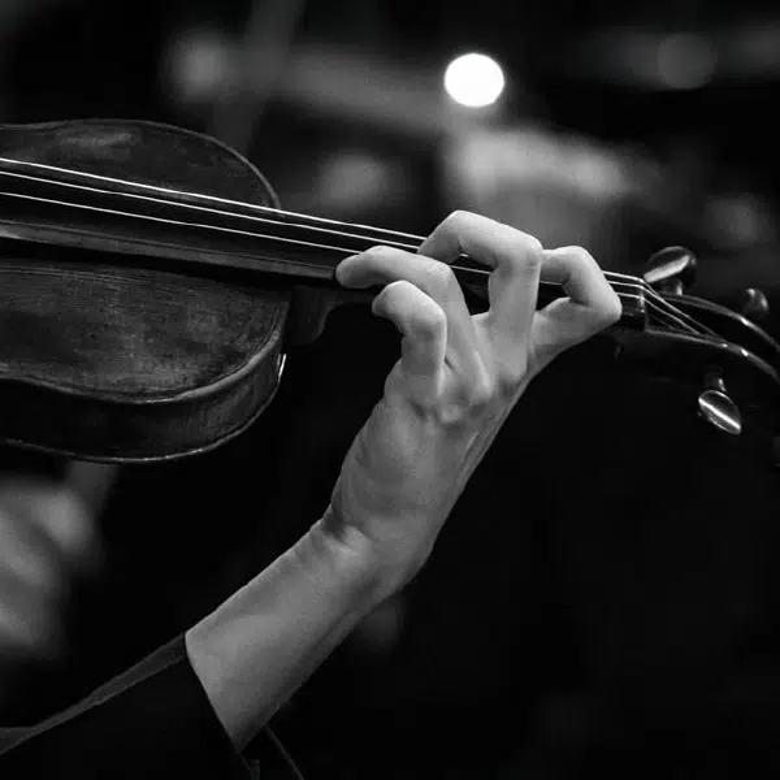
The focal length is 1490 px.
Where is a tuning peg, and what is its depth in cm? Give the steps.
Position in the image: (719, 406)
Edges: (705, 380), (735, 434)
Apparent span = sqrt((735 - 705)^2 + (434 - 380)^2) = 62 px
Real span ≈ 2.5 cm
Depth = focal length * real span / apparent span = 1490 * 2.5 / 62 = 60.1 cm
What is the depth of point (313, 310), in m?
0.588
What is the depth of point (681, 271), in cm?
65.0
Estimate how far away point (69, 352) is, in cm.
53.9
